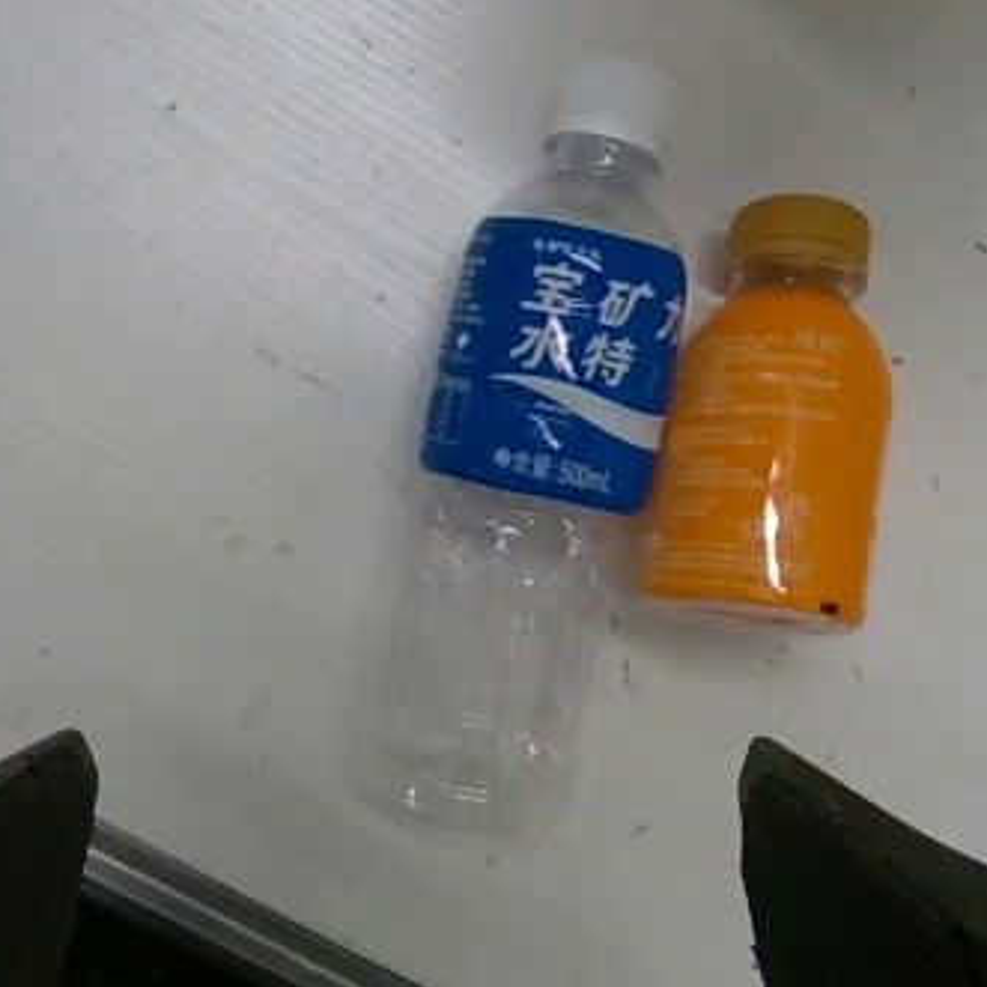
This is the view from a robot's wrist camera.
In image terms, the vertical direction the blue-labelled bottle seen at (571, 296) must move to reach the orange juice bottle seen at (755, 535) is down.
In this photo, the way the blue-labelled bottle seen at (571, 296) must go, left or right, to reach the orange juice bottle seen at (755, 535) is right.
